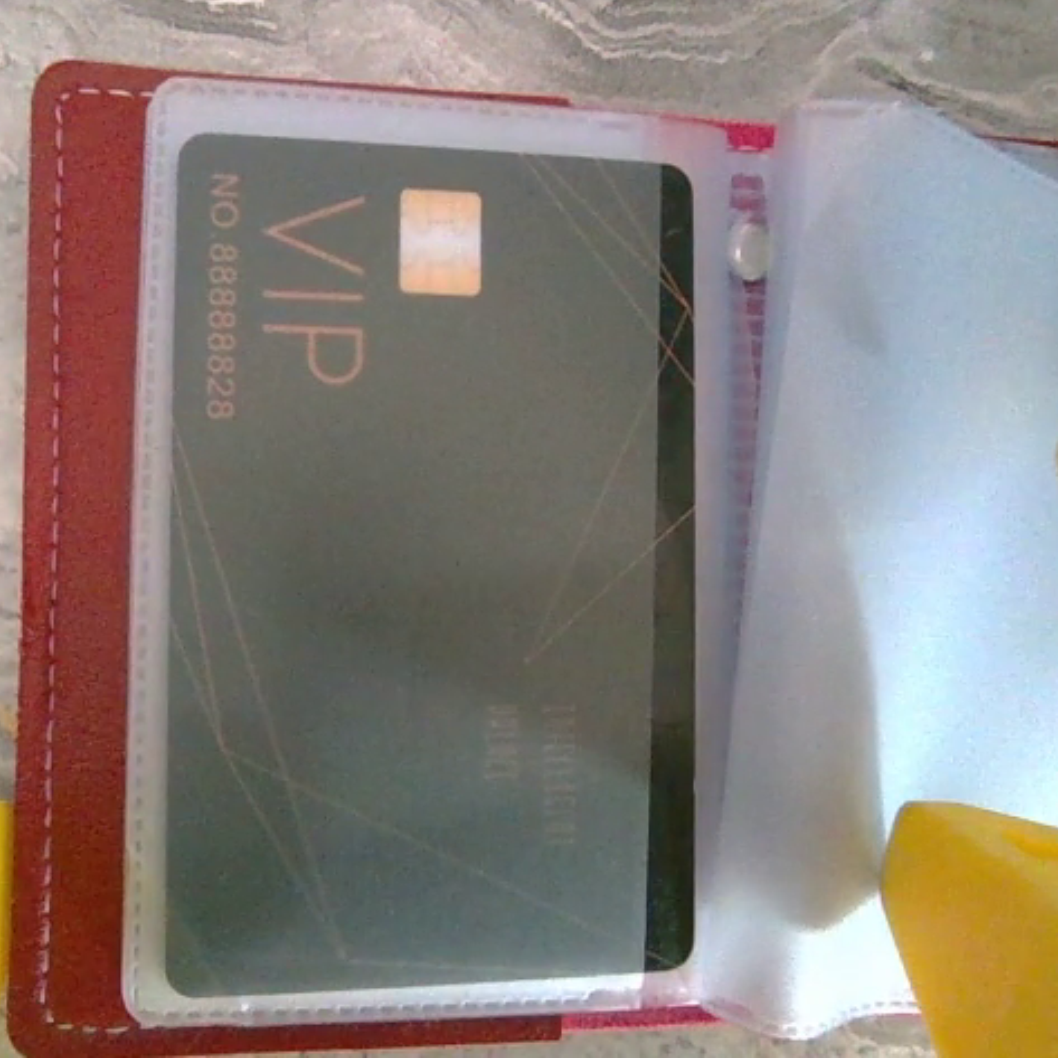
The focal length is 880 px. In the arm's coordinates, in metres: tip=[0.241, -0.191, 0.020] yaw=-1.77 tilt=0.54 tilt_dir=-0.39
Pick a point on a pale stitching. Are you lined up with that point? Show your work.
Pale stitching: pixel (88, 90)
Going straight down, the gripper lands at: (452, 852)
Offset right in the picture: about -0.039 m
Offset up in the picture: about 0.080 m
Picture right, in the arm's axes = (cos(yaw), sin(yaw)) = (cos(-1.77), sin(-1.77)) = (-0.198, -0.980)
Picture up, in the arm's axes = (-sin(yaw), cos(yaw)) = (0.980, -0.198)
Move = offset right * picture right + offset up * picture up = -0.039 * (-0.198, -0.980) + 0.080 * (0.980, -0.198) = (0.086, 0.022) m
Goal = tip + move = (0.241, -0.191) + (0.086, 0.022) = (0.327, -0.169) m
Distance to move = sqrt(0.086^2 + 0.022^2) = 0.089 m
Lined up (within 0.02 m)? 0.089 >= 0.02, so no
